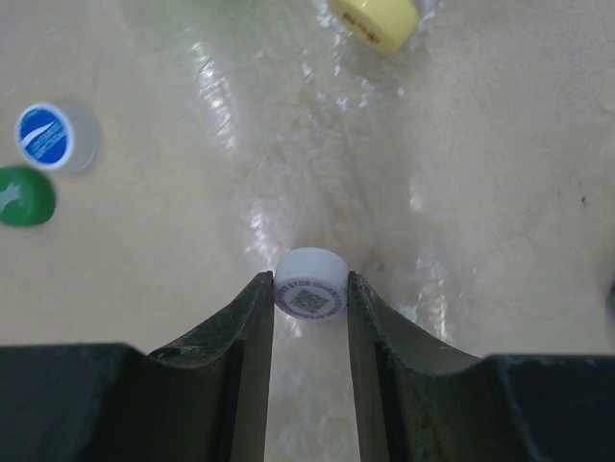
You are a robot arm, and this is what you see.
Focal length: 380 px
Which object is closer to the gripper's fingertips in 3D space, the green cap at pixel (26, 192) or the white cap at pixel (310, 281)?
=> The white cap.
Taking the green cap at pixel (26, 192) as the fixed target, in which direction, right or left, must the yellow cap at pixel (382, 23) travel within the frame?
=> Left.
For moving the white cap at pixel (310, 281) to the yellow cap at pixel (382, 23), state the direction in the image: up or down.
=> Up.
Is the yellow cap at pixel (382, 23) closer to the camera or farther from it than the green cap at pixel (26, 192)?
=> Closer.
